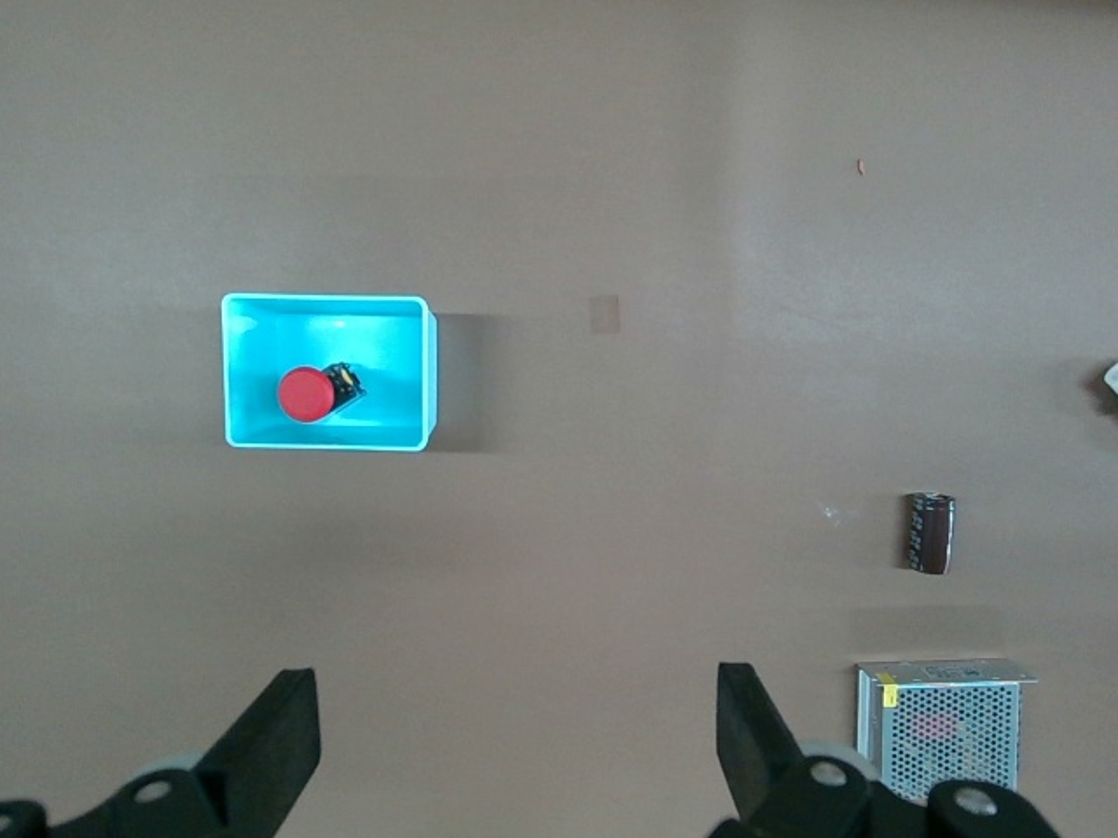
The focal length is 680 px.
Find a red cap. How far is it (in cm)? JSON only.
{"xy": [304, 388], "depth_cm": 46.4}
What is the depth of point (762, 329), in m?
0.537
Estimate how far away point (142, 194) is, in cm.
52.8
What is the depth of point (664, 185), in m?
0.526
